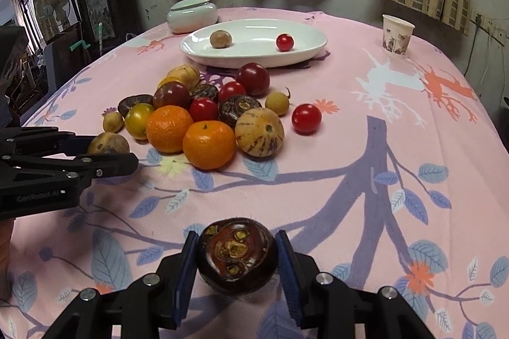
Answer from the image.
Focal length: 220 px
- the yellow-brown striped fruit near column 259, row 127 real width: 41 millimeters
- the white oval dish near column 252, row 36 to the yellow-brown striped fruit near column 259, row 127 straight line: 330 millimeters
